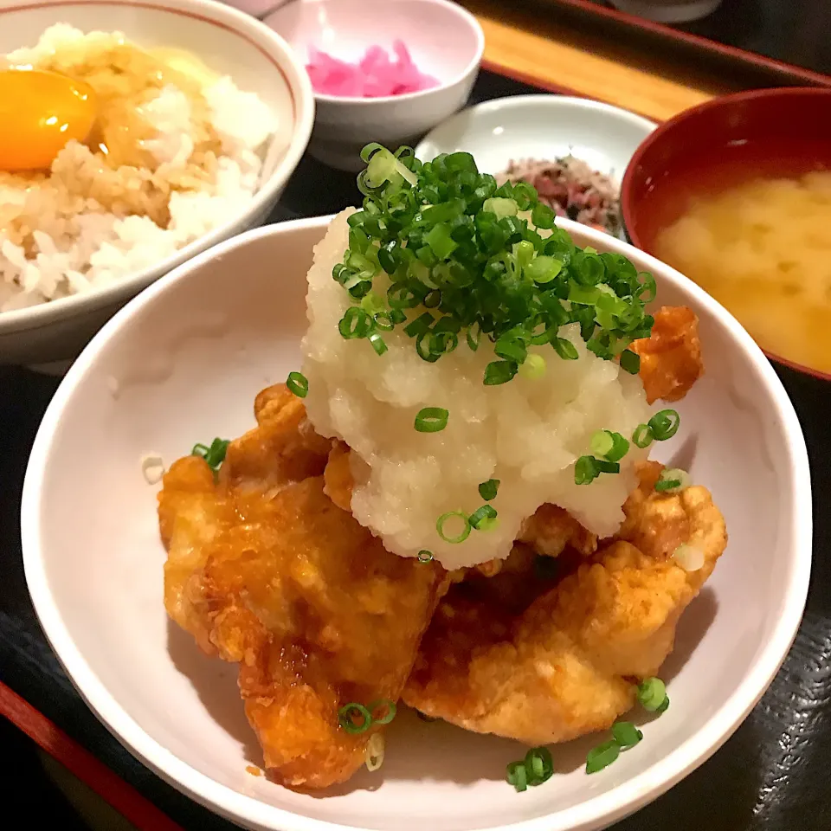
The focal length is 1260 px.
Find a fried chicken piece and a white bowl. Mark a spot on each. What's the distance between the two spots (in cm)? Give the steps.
Fried chicken piece: at (291, 595), depth ≈ 28.2 cm
White bowl: at (540, 132), depth ≈ 44.6 cm
Offset in the image plane ≈ 15.7 cm
Depth offset = 44.6 − 28.2 = 16.4 cm
Straight-line distance = √(offset in the image plane² + depth offset²) = √(15.7² + 16.4²) = 22.7 cm
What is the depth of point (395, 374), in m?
0.27
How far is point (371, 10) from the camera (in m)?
0.48
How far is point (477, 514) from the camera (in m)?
0.27
